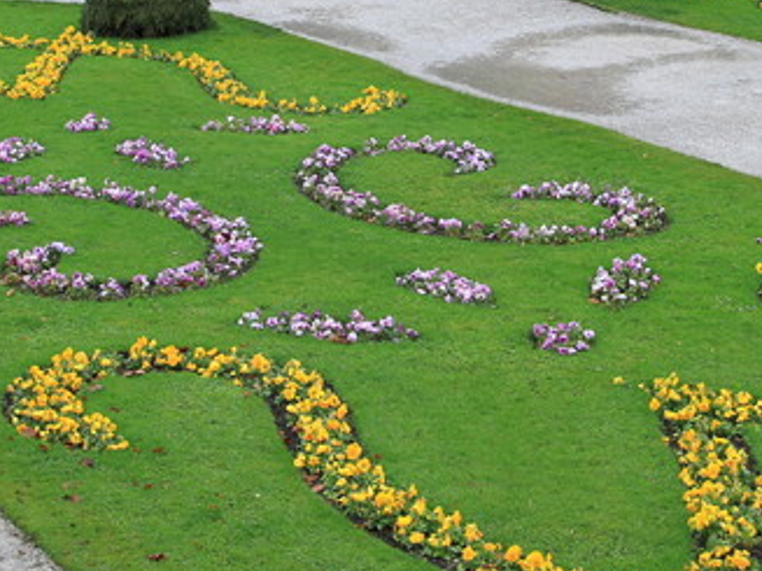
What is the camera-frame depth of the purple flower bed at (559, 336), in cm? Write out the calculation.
Opposite edges: (530, 336), (596, 336)
Actual span across the line of sight ≈ 35.4 cm
Span in the image = 596 - 530 = 66 px
Focal length ≈ 2060 px
Distance from the camera = focal length * actual span / span in the image = 2060 * 35.4 / 66 = 1104.9 cm
